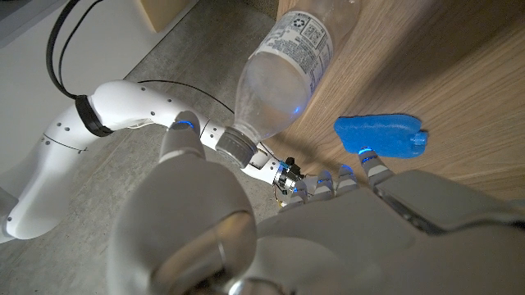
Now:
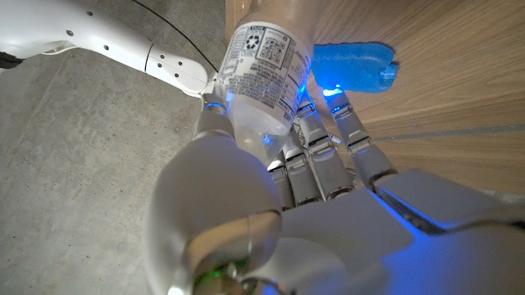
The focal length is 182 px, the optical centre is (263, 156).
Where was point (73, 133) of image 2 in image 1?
[120, 189]
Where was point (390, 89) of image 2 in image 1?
[423, 155]
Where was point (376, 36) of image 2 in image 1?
[400, 108]
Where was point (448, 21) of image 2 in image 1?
[469, 95]
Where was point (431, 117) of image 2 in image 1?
[478, 184]
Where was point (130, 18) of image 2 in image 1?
[186, 102]
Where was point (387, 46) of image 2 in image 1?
[413, 116]
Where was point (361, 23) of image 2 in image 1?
[384, 99]
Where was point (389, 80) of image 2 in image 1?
[420, 146]
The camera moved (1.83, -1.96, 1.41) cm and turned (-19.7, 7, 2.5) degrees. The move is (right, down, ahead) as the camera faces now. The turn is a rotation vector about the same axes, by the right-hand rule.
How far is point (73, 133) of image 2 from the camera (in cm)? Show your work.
Match in image 1: (120, 189)
Lens distortion: small
Without the rotation = (120, 189) rotated by (19.7, -7, -2.5) degrees = (82, 133)
Disparity in x = 82 − 73 = 9 px, too small to triangulate
Estimated depth ≈ 77.7 cm
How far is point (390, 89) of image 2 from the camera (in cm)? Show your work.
Match in image 1: (423, 155)
Lens distortion: small, but non-square pixels can throw off triangulation
Estimated depth ≈ 32.0 cm
